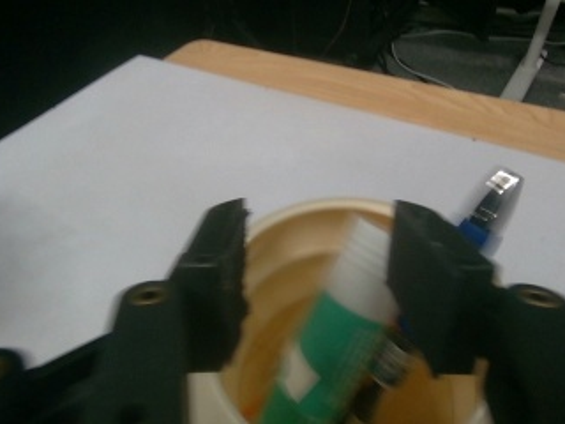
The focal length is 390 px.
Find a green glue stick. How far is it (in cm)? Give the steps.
Location: (334, 348)
Endpoints: (307, 318), (375, 353)
Apparent size = √((375 - 307)² + (353 - 318)²) = 76 px
Actual size ≈ 2.3 cm
Depth = focal length × actual size / apparent size = 390 × 2.3 / 76 = 11.8 cm
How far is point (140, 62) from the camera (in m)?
0.458
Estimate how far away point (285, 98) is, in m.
0.369
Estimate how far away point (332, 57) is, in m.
1.469
